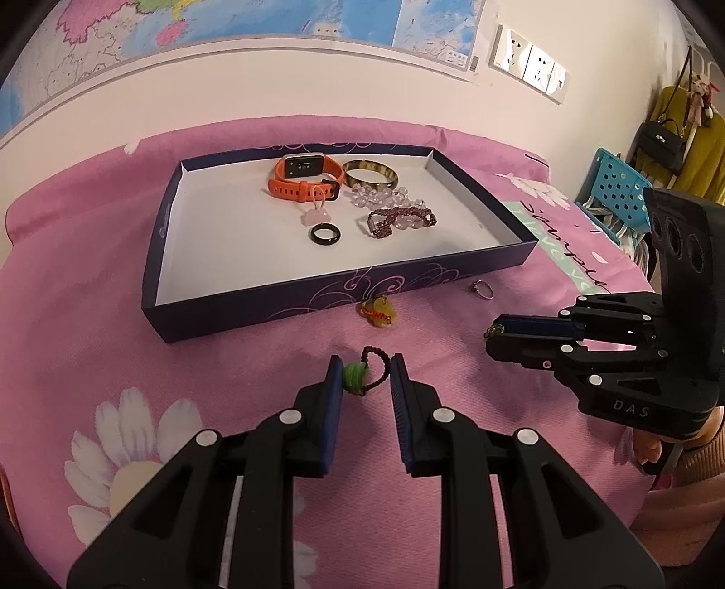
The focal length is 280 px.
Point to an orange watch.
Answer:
[302,178]

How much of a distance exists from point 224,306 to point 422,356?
0.11 metres

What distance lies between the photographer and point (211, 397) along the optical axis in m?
0.12

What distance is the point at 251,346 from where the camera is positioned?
0.14m

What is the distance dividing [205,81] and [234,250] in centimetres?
23.8

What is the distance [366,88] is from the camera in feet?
0.98

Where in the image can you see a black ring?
(325,234)

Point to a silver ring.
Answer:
(481,289)

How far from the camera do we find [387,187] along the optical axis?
0.26 m

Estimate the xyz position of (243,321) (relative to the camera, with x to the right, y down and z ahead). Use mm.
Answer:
(-66, 16, 141)

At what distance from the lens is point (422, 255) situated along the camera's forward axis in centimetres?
21.3

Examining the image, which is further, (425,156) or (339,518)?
(425,156)

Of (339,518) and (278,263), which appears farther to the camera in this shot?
(278,263)

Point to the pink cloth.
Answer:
[82,326]

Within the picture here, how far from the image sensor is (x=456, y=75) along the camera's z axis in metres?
0.32

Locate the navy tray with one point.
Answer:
[317,297]

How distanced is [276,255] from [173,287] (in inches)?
2.93

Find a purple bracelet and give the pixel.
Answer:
(401, 221)

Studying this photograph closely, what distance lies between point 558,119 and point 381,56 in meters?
0.47

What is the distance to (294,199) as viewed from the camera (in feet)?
0.74

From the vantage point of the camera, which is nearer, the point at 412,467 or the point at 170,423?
the point at 412,467

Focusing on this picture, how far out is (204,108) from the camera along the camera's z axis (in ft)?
0.78

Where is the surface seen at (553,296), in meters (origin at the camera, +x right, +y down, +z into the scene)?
(0.176, 0.003, 0.217)
